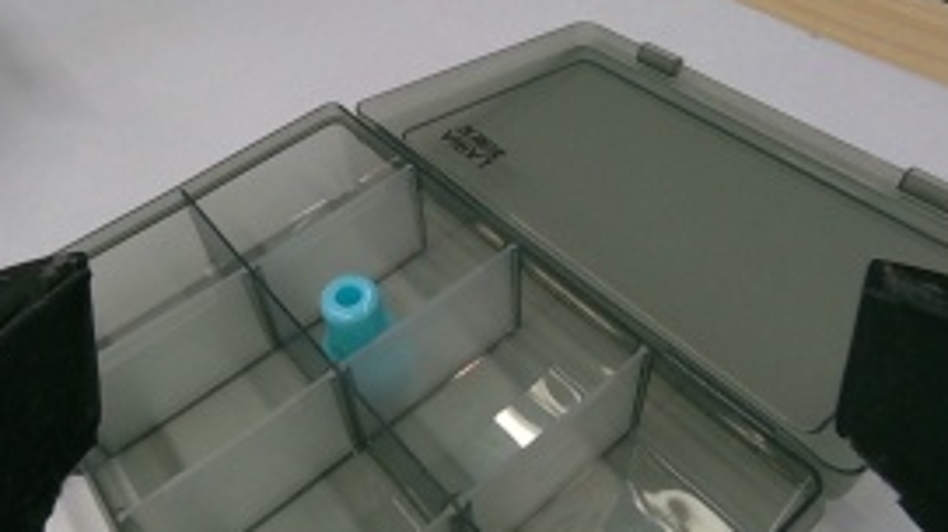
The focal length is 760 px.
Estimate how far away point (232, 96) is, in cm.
36.8
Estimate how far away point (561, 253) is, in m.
0.26
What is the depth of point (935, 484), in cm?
7.3
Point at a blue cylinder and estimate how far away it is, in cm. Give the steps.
Position in the image: (355, 313)
Endpoints: (323, 318), (386, 318)
Size in pixels = 386 − 323 = 63 px
True size ≈ 1.8 cm
Distance = focal length × true size / size in pixels = 760 × 1.8 / 63 = 21.7 cm
